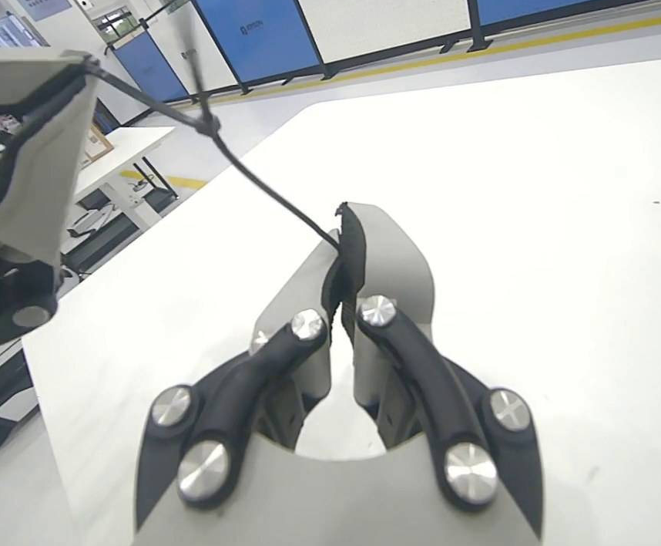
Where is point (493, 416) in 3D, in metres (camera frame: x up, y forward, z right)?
(-0.027, 0.069, 0.032)

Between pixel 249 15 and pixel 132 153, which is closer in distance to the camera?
pixel 132 153

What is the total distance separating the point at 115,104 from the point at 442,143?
4.693m

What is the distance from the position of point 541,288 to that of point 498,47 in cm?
229.1

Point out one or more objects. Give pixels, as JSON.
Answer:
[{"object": "thin black zip tie", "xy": [252, 172]}]

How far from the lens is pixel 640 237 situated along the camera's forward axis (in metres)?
0.205

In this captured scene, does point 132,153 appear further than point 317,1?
No

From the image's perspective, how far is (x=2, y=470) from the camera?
1363 millimetres

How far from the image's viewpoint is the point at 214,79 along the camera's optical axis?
3.726 meters

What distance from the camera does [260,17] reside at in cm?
278.0

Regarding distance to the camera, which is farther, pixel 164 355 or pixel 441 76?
pixel 441 76

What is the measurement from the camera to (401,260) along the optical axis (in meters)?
0.098

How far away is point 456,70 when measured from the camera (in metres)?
1.905

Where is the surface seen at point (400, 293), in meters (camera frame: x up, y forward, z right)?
(-0.004, 0.094, 0.020)

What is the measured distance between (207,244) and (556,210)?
1.188ft

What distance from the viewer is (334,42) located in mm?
2602

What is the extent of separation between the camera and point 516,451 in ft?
0.213

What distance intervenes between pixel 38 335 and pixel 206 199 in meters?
0.259
